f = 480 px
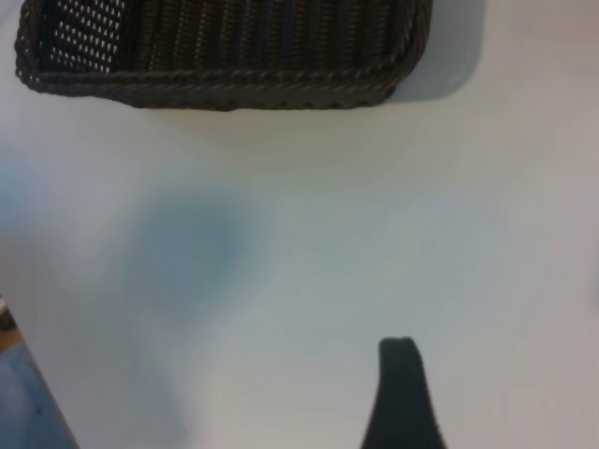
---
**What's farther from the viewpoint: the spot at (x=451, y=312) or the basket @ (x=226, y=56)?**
basket @ (x=226, y=56)

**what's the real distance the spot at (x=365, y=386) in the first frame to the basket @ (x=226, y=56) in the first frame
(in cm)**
28.5

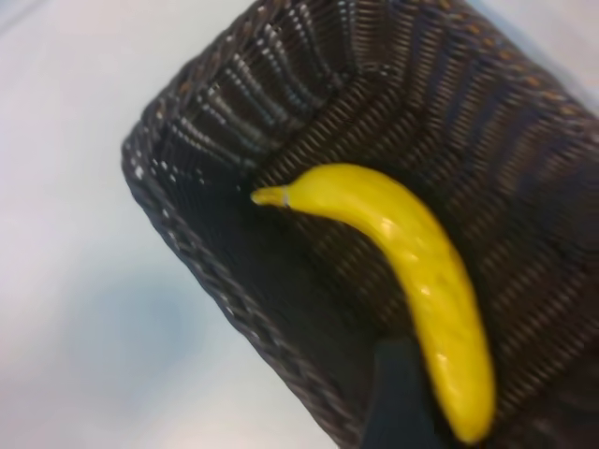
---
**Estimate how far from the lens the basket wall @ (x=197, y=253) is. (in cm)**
24.5

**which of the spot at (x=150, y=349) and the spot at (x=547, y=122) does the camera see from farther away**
spot at (x=150, y=349)

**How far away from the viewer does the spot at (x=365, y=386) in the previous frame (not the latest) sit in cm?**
31.7

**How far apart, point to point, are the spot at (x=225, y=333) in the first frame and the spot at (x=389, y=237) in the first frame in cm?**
13.8

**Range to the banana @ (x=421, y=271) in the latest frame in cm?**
27.5

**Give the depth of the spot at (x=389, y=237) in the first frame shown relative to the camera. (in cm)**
34.4

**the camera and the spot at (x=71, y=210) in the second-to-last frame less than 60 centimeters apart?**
Yep.

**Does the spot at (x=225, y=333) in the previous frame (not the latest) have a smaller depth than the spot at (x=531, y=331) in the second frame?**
Nope.

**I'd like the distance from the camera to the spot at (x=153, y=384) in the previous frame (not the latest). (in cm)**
35.1

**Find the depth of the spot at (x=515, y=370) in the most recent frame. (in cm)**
29.2

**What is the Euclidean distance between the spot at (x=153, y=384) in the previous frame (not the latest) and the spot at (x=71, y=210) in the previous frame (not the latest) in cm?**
16.8

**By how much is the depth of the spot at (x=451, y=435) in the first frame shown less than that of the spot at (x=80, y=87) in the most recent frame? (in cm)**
8.2

